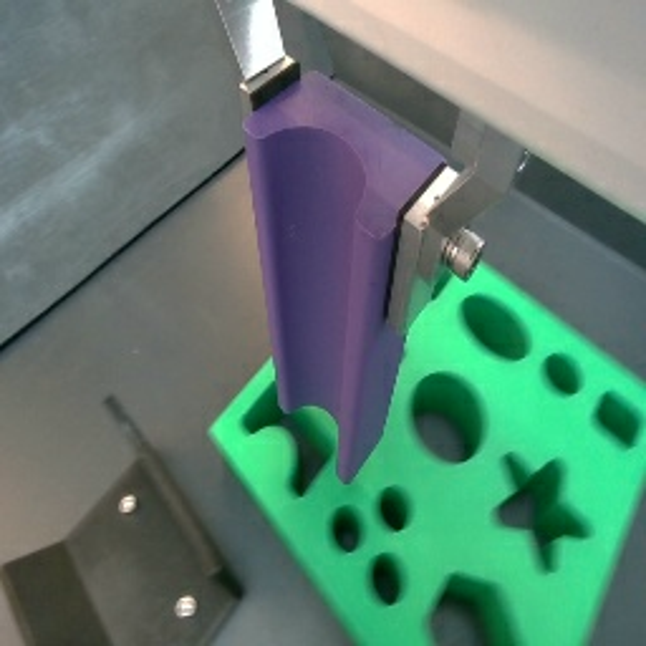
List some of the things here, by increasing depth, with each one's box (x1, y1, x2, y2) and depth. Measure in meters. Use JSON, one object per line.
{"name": "green shape sorter board", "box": [209, 267, 646, 646], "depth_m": 0.246}
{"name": "black metal bracket", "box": [0, 399, 240, 646], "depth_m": 0.272}

